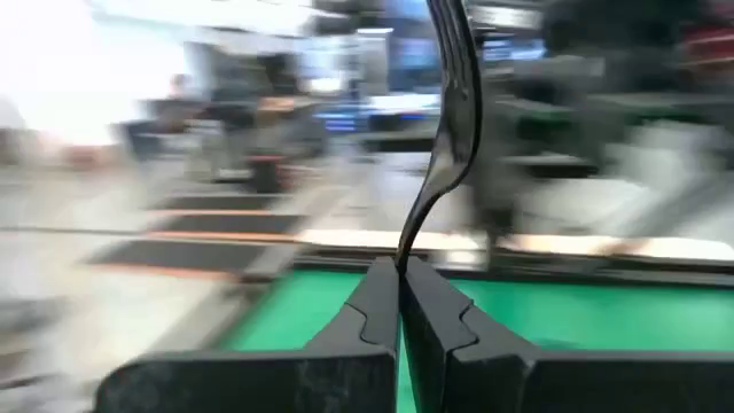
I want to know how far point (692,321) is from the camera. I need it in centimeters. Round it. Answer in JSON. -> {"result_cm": 46}
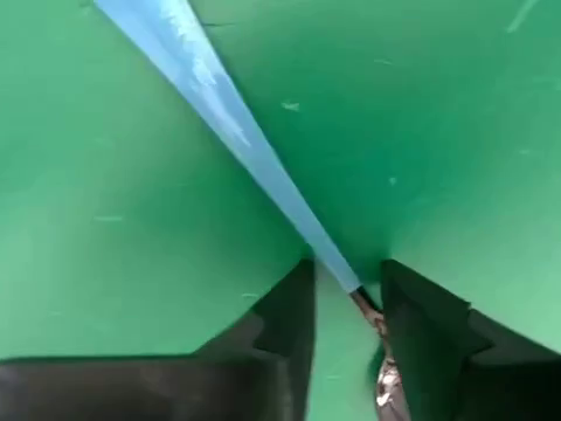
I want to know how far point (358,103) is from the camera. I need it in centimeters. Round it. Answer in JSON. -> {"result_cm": 8}
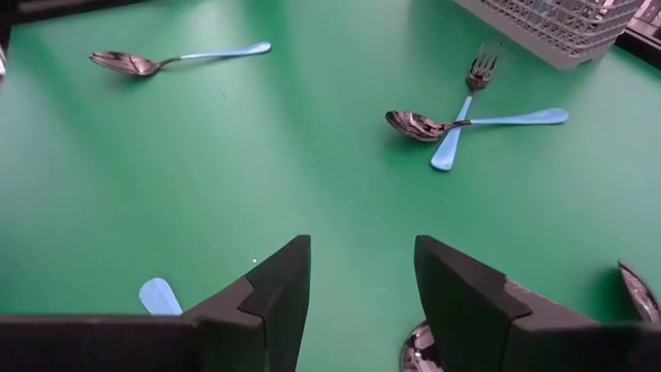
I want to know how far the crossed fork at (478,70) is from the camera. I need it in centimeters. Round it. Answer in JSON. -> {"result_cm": 39}
